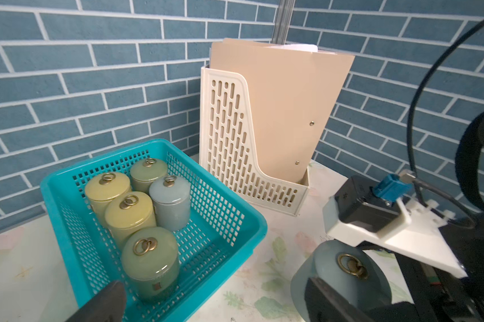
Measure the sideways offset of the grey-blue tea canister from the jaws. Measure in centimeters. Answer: right: 13.1
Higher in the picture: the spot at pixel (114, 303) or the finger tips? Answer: the finger tips
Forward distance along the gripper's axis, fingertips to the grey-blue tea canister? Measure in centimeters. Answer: 8.8
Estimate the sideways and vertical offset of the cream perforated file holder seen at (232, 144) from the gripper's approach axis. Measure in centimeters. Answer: right: 3.8; down: 4.8
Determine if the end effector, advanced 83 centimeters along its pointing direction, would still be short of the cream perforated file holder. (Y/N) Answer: N
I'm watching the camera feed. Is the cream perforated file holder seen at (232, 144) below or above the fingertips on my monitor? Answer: above
